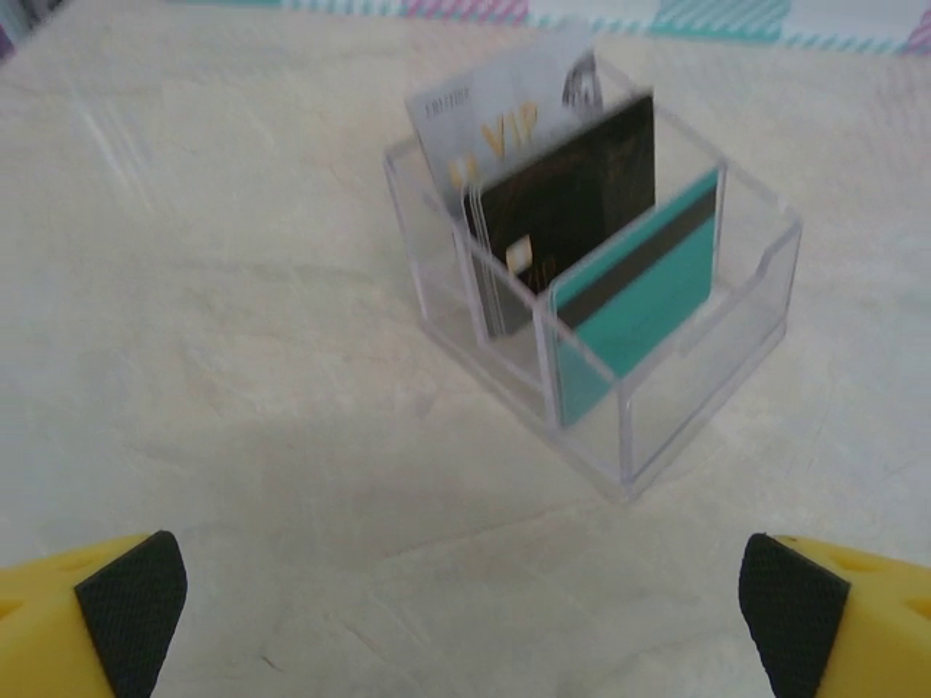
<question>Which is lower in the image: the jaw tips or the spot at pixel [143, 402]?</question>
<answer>the jaw tips</answer>
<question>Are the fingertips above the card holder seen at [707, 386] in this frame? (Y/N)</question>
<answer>N</answer>
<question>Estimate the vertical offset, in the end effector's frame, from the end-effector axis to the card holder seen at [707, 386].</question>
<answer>down 2.9 cm</answer>
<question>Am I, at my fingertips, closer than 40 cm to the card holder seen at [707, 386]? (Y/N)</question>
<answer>Y</answer>
